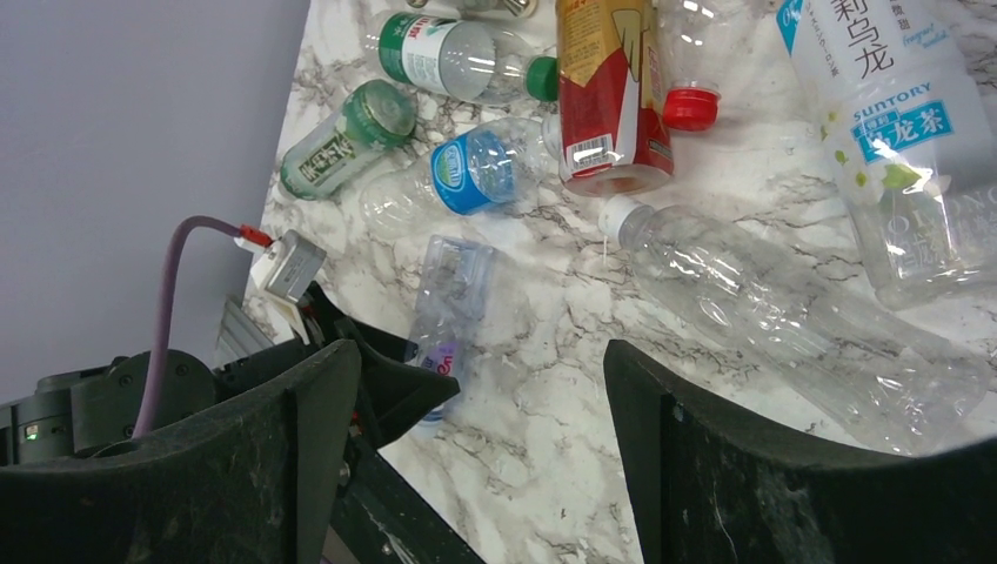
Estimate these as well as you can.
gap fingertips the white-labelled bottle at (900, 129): 0.219 metres
